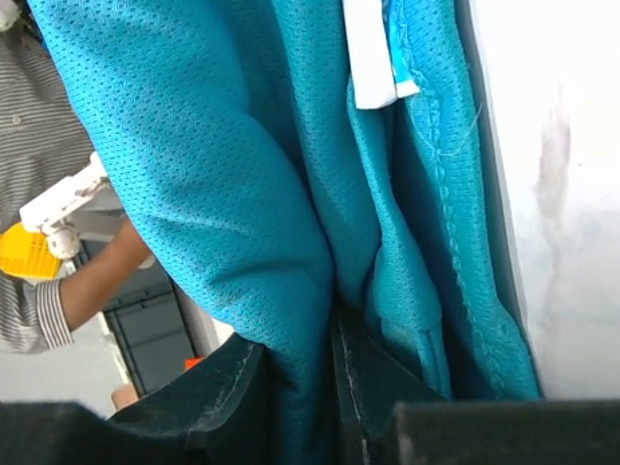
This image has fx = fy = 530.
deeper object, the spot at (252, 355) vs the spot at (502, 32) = The spot at (252, 355).
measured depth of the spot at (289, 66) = 99 mm.
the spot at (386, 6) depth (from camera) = 89 mm.
